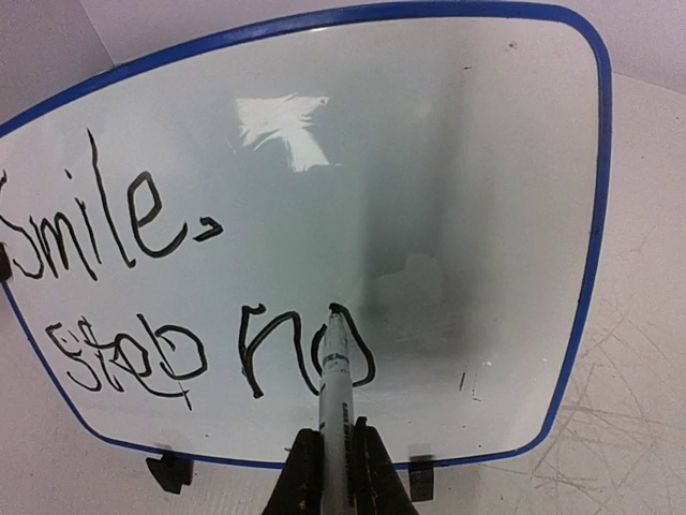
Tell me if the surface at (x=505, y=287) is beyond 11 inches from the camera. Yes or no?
No.
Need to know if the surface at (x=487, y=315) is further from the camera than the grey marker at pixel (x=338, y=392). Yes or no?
Yes.
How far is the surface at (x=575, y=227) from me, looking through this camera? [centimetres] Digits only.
11
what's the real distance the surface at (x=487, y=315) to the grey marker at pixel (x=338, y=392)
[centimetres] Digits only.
7
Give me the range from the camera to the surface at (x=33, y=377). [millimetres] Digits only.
261
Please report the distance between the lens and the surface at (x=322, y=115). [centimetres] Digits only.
11
